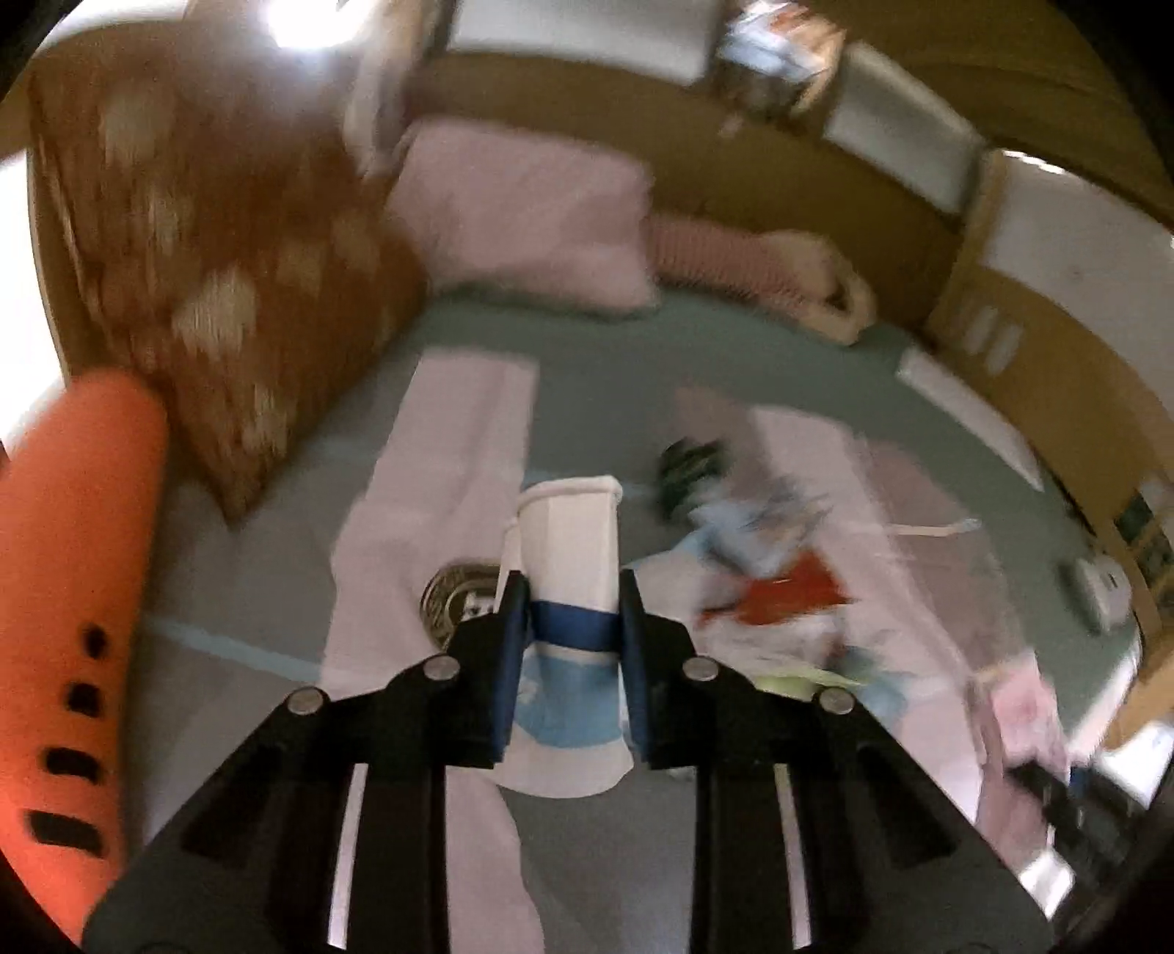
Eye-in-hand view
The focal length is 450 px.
To put the brown patterned cushion at <238, 266> at the image centre by sliding the object itself, should it move right or left? Right
If the brown patterned cushion at <238, 266> gets towed away from the middle of the image, which side goes last, left or right? Right
